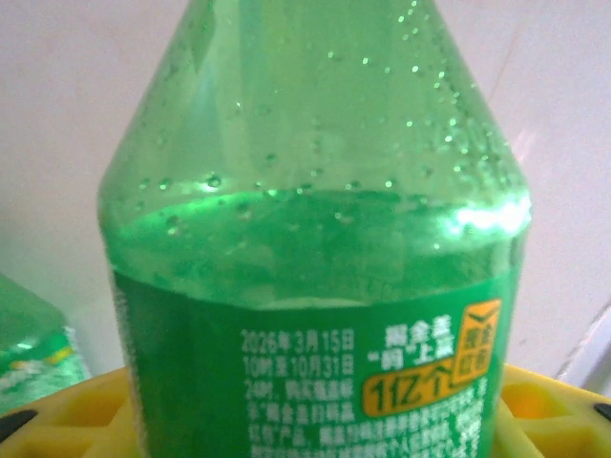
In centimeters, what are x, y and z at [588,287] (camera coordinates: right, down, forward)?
(11.5, 2.4, 15.2)

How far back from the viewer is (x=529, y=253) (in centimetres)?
15.1

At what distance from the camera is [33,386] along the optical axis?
11.0 cm

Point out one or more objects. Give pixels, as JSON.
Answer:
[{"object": "green bottle", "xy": [315, 239]}]

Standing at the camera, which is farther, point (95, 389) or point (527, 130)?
point (527, 130)

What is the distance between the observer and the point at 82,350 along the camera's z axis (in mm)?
158

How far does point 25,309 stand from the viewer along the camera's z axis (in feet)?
0.40

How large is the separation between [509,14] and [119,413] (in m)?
0.18

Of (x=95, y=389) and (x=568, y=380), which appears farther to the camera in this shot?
(x=568, y=380)

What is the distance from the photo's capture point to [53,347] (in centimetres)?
11.8

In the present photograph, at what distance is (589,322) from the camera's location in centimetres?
15.3

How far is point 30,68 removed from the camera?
150mm

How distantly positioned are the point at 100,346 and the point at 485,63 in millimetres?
195

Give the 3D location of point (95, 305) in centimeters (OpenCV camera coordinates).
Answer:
(-8.8, 3.3, 15.7)

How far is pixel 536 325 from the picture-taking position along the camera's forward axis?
153mm

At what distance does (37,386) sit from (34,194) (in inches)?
3.21

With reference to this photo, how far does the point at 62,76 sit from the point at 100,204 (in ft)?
0.18
